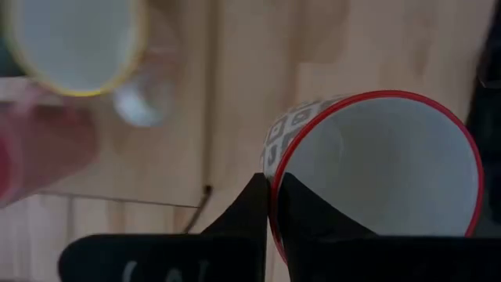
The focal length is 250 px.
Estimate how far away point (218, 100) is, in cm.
29.9
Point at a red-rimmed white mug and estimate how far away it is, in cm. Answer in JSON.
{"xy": [376, 147], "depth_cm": 13.4}
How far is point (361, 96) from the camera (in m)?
0.09
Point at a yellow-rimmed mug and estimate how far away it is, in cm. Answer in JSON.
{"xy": [92, 46], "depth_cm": 16.0}
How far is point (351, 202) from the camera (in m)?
0.14
